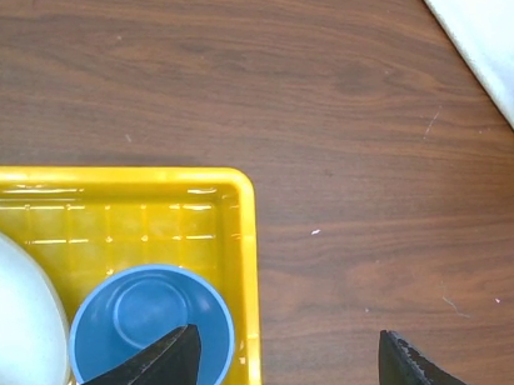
Along where the gripper points, the separation between its tips and the blue cup is 13.1cm.
The lateral correction needed for the blue cup is to the left.
To bring the tool in line with the yellow tray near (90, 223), nudge it left.
The yellow tray lies ahead of the gripper tips, along the gripper axis, by 18.7cm.
